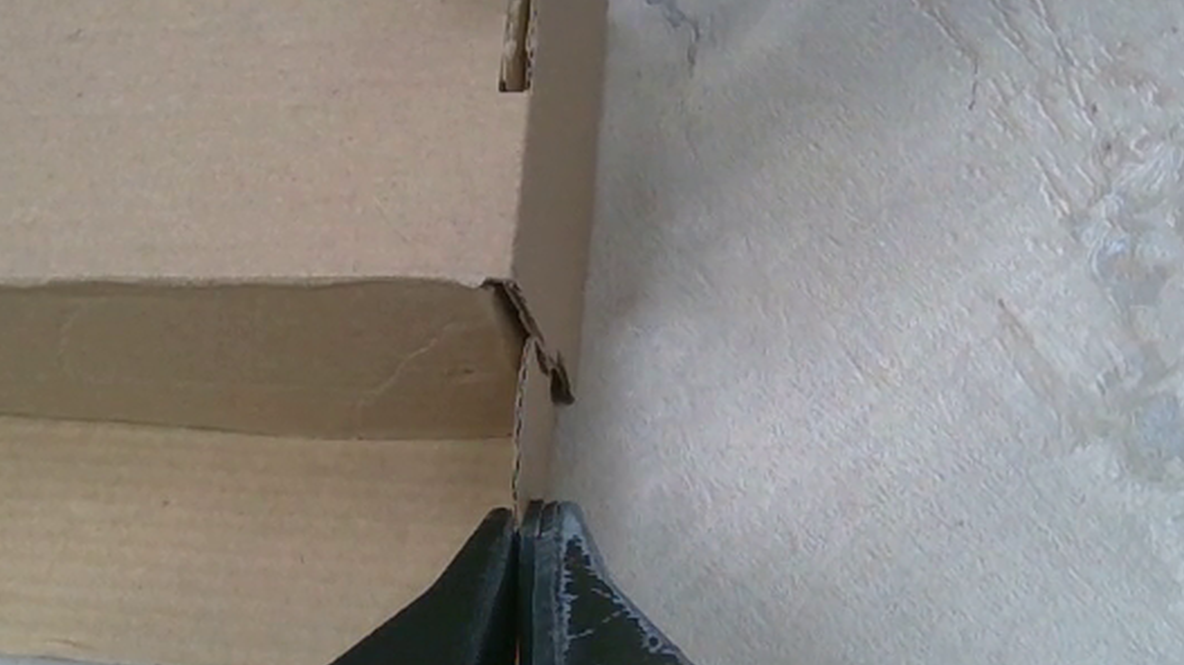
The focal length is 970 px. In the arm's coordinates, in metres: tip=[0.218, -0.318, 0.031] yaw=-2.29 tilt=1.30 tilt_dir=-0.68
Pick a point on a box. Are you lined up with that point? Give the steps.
Box: pixel (113, 111)
Spot straight below the gripper: (557, 549)
Error right in the image ≈ -0.060 m
Error up in the image ≈ 0.054 m
Image right, in the arm's axes = (cos(yaw), sin(yaw)) = (cos(-2.29), sin(-2.29)) = (-0.659, -0.752)
Image up, in the arm's axes = (-sin(yaw), cos(yaw)) = (0.752, -0.659)
Move = error right · image right + error up · image up = -0.060 · (-0.659, -0.752) + 0.054 · (0.752, -0.659) = (0.080, 0.010) m
Goal = tip + move = (0.218, -0.318) + (0.080, 0.010) = (0.298, -0.308) m
Distance to move = √(0.080² + 0.010²) = 0.081 m
Lined up (within 0.02 m)? 0.081 ≥ 0.02, so no
